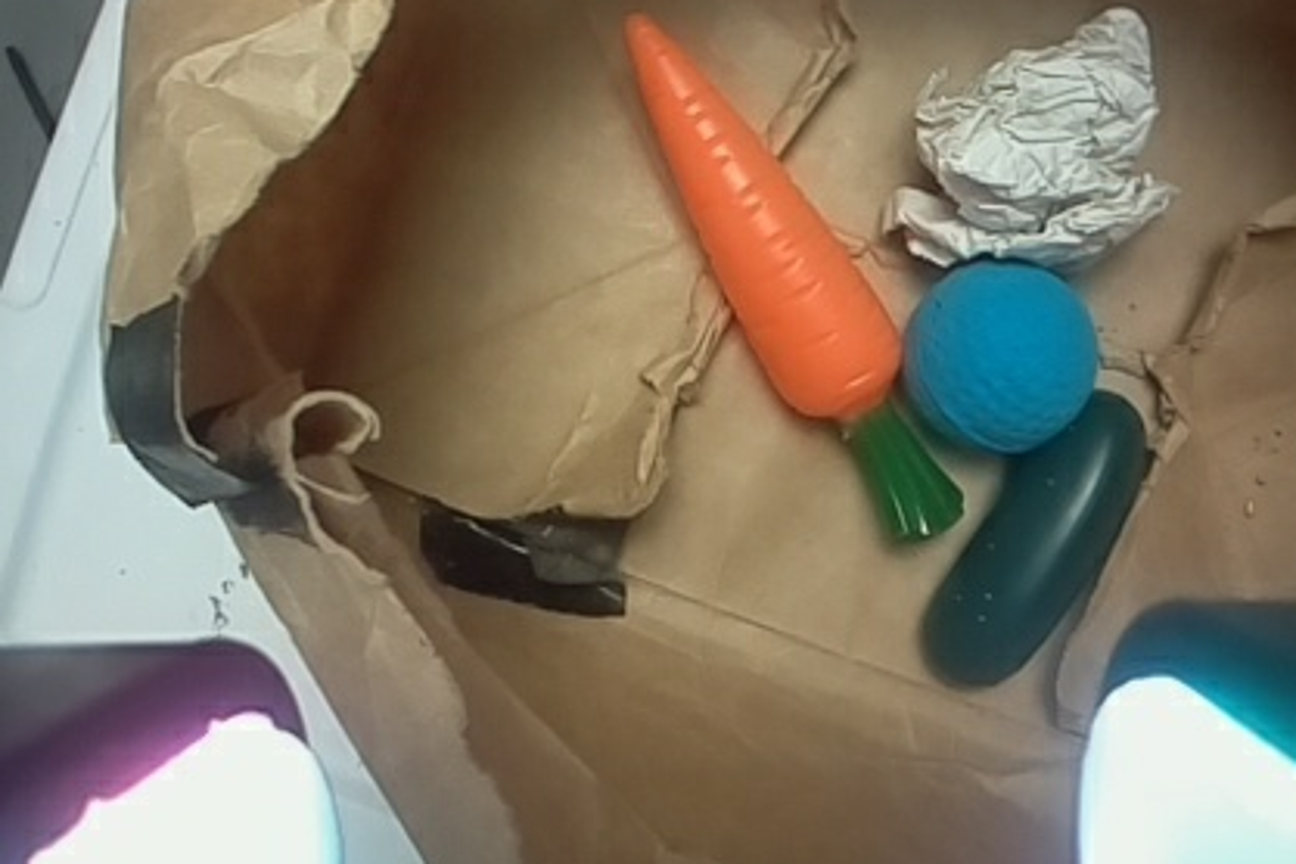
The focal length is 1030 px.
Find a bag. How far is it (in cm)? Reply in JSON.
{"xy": [539, 610], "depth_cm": 22.8}
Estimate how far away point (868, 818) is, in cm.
19.8
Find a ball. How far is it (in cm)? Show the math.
Position in the image: (999, 358)
Edge pixels: (905, 358), (1098, 358)
Size in the image = 1098 − 905 = 193 px
Actual size ≈ 3.7 cm
Depth = focal length × actual size ÷ size in the image = 1030 × 3.7 ÷ 193 = 19.7 cm
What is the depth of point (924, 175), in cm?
22.4
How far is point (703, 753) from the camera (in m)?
0.20
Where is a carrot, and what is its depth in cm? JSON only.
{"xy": [772, 234], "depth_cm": 20.6}
